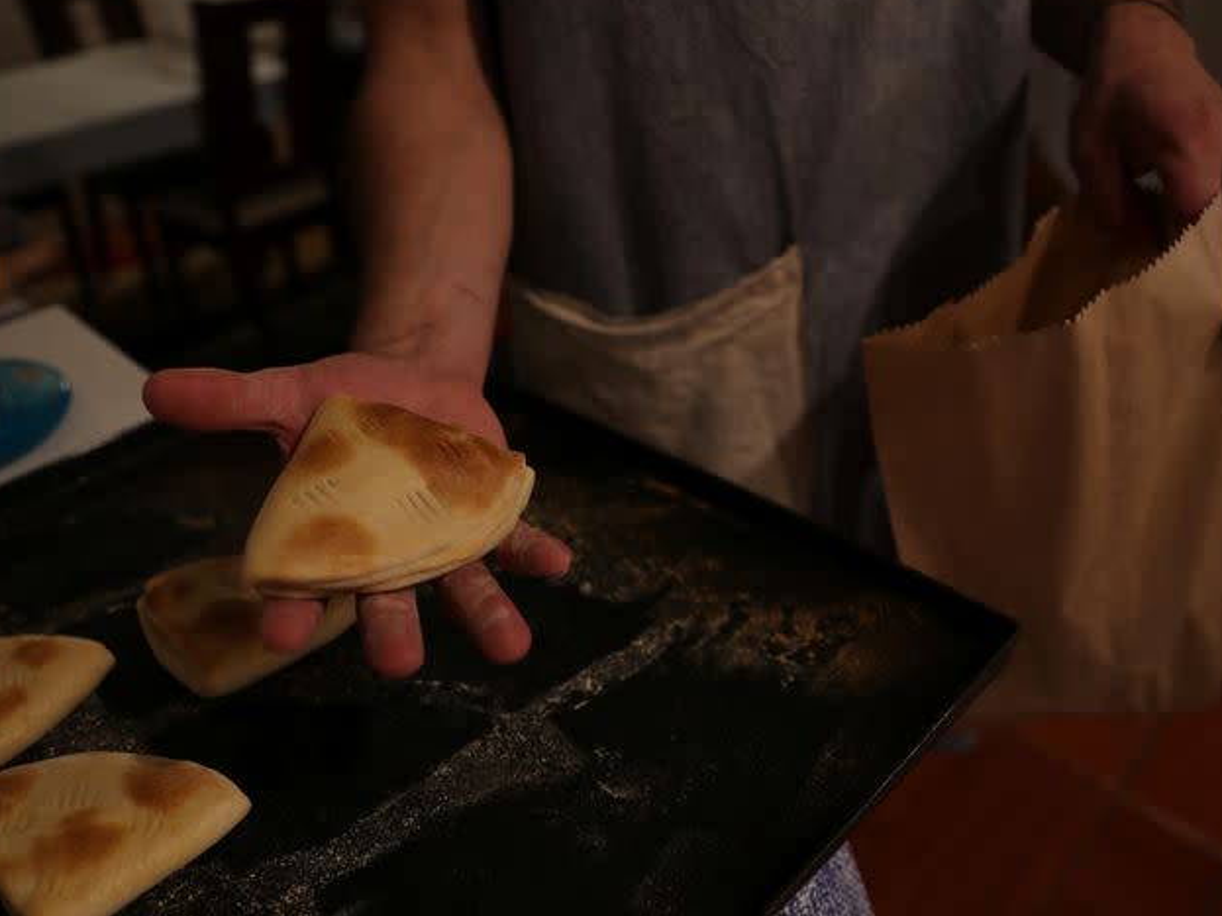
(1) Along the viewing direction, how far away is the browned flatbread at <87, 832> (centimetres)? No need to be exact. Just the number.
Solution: 69
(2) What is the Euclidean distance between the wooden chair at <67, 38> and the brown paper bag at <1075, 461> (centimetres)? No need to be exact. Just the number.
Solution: 297
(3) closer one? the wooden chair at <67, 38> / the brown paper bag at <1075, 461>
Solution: brown paper bag
